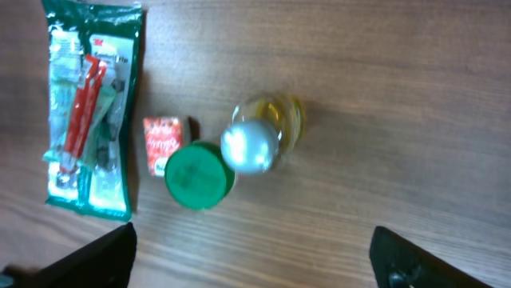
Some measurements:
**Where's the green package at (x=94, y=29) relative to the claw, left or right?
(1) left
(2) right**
(1) left

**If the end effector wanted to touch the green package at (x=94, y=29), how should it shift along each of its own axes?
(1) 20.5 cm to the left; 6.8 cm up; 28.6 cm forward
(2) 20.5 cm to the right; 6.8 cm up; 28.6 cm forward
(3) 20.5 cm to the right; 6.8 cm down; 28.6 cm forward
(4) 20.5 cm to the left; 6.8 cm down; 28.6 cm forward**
(1) 20.5 cm to the left; 6.8 cm up; 28.6 cm forward

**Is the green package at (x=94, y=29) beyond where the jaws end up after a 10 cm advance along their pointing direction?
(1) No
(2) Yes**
(2) Yes

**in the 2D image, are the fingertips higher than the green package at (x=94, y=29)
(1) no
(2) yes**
(1) no

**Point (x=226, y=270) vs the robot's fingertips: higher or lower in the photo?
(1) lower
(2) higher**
(1) lower

